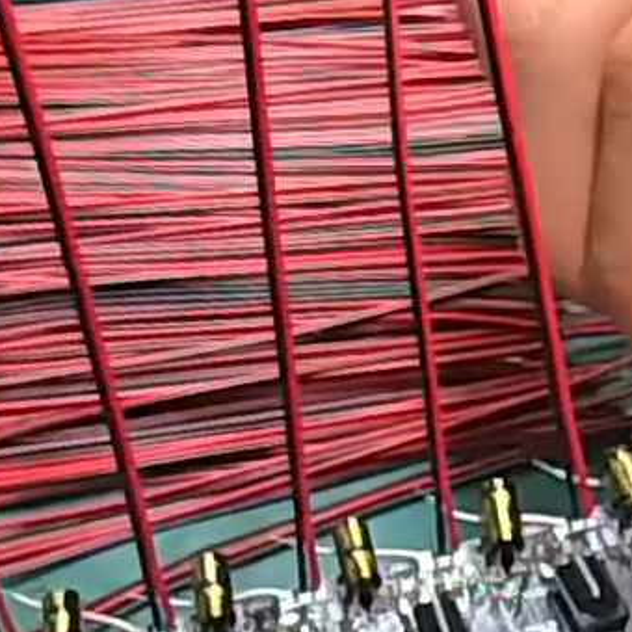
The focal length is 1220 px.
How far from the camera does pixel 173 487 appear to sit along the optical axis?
0.201m

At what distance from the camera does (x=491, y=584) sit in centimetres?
13.1

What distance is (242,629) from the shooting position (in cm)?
12.7

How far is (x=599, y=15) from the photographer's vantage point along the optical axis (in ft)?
0.438

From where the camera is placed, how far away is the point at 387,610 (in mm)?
129

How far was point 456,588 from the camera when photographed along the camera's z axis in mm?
131

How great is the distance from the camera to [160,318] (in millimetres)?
211

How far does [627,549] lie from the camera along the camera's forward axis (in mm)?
134

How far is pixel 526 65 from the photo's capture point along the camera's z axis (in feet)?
0.452
